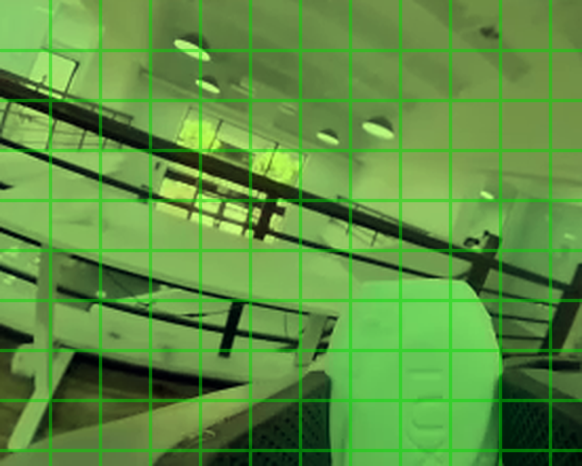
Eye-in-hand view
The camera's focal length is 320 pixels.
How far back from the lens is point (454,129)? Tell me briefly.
Depth: 471 centimeters.
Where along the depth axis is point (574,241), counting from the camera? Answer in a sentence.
It's about 367 centimeters away.
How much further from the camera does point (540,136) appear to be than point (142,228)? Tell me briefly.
Roughly 198 centimeters farther from the camera.
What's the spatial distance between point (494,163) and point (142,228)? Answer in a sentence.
They're about 430 centimeters apart.
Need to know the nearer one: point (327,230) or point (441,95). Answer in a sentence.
Point (441,95) sits closer.
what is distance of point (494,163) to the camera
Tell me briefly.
Roughly 372 centimeters.
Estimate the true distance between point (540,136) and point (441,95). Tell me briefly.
About 244 centimeters, straight-line.
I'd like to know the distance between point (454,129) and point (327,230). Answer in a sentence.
The distance is about 471 centimeters.
